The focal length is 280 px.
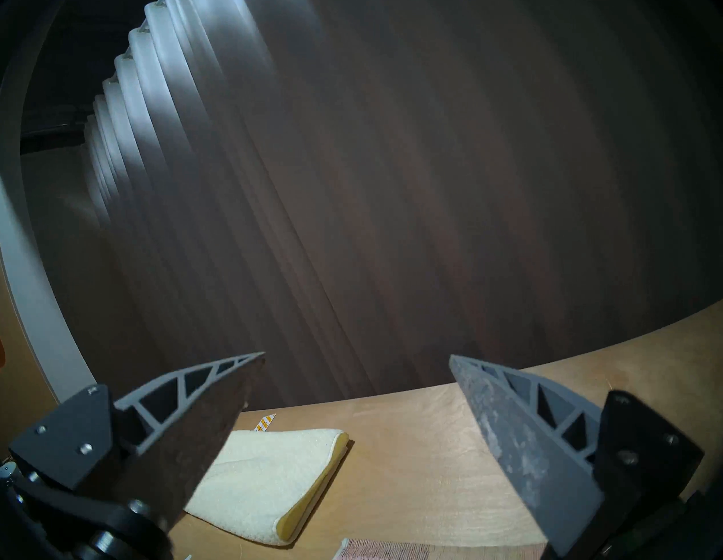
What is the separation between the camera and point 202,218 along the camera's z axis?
128.5cm

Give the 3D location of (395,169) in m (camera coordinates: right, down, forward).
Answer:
(0.105, -0.345, 0.858)

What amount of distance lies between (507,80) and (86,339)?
104.93 inches

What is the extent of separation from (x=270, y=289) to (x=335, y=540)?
3.570 ft

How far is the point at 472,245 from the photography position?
0.83m

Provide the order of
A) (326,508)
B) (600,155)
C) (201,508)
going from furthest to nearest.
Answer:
(600,155) > (201,508) > (326,508)

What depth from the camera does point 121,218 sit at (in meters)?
1.65

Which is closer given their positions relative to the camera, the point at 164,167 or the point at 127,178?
the point at 164,167

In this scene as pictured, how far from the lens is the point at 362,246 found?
0.99 metres

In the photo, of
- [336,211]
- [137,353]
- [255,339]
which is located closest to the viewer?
[336,211]

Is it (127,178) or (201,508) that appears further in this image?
(127,178)

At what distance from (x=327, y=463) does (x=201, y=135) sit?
1378 mm

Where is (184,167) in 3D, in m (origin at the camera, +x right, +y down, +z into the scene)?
(-0.864, -0.549, 1.247)

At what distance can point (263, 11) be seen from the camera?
85.9 cm

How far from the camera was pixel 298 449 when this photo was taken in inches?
15.39

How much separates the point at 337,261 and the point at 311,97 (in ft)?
1.91

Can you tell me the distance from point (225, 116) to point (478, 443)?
1.36 m

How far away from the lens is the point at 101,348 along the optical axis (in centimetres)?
165.5

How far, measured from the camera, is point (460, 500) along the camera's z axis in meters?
0.24

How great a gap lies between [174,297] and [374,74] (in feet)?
5.31

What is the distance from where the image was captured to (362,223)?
0.96 meters

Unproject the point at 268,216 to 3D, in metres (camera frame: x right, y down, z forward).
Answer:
(-0.384, -0.262, 1.123)
